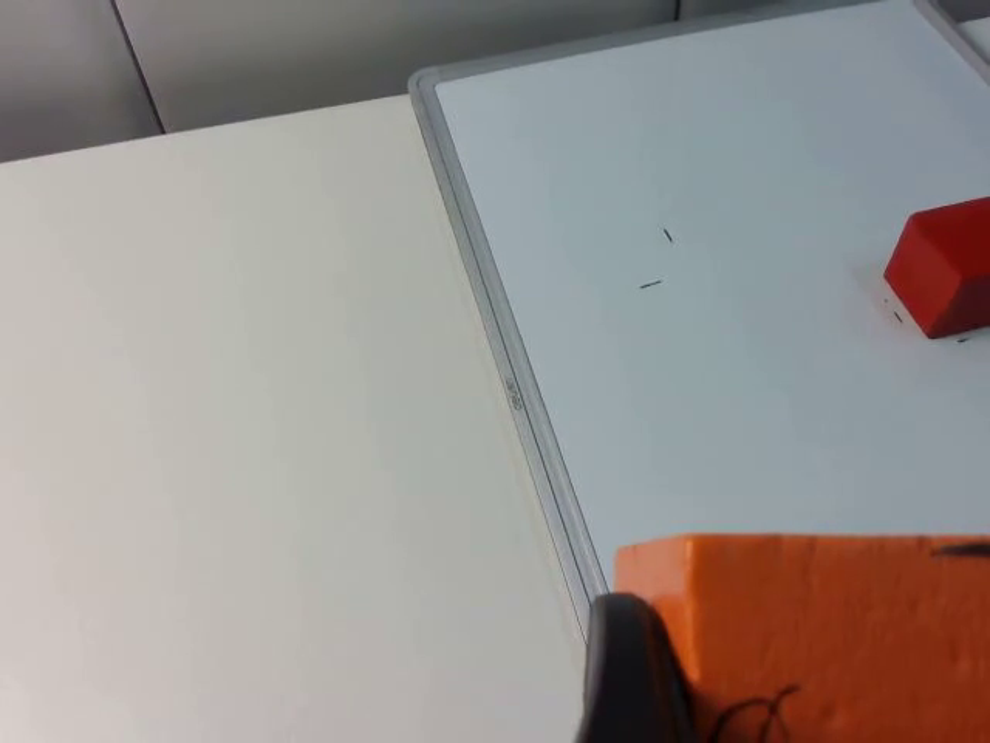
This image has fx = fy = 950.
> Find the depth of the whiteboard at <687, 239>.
57.6 centimetres
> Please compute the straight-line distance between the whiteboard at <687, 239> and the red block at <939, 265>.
14.2 centimetres
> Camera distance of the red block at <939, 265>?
49.6 centimetres
